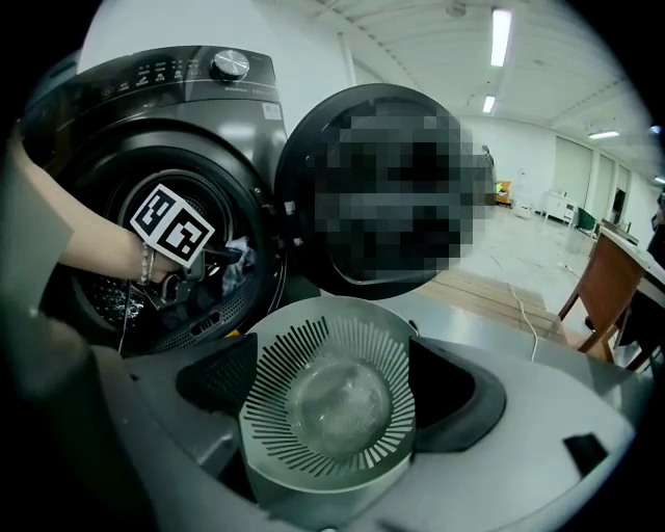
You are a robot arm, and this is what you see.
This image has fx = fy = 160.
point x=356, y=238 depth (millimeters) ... 263
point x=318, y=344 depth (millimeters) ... 420
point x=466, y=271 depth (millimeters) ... 1009
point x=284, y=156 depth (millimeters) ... 218
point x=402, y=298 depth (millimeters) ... 678
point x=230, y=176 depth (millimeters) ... 217
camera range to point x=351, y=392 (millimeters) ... 389
